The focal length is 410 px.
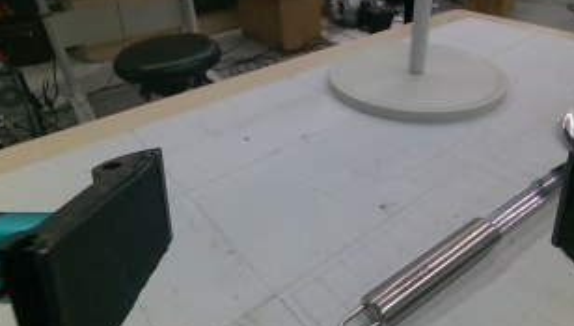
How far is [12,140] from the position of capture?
4.951ft

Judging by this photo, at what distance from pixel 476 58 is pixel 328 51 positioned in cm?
20.6

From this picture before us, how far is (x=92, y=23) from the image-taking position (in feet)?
5.849

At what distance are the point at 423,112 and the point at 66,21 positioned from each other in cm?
178.3

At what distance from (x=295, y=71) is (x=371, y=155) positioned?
21.2 cm

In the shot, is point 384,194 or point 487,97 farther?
point 487,97

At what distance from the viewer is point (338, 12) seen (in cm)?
251.5

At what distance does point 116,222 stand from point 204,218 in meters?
0.241

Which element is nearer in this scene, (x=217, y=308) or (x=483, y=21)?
(x=217, y=308)

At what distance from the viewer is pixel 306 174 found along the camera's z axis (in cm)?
34.2

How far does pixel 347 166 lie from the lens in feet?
1.134

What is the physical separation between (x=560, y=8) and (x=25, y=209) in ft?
11.619

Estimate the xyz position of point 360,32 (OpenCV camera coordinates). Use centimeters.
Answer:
(46.6, -82.3, 248.4)

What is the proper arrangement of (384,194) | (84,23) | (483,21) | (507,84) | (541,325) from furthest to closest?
(84,23), (483,21), (507,84), (384,194), (541,325)

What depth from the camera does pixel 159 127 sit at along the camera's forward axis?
16.83 inches

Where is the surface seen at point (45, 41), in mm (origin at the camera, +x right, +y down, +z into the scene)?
(-1310, -664, 2279)

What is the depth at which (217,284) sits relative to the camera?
0.258 m

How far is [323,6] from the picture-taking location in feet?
8.413

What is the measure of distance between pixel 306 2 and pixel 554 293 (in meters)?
2.232

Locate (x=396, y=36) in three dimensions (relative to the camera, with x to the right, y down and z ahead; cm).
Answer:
(18.0, -20.9, 64.4)

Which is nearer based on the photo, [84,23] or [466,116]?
[466,116]

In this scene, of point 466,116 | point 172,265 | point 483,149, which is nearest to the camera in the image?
point 172,265

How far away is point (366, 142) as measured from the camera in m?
0.374
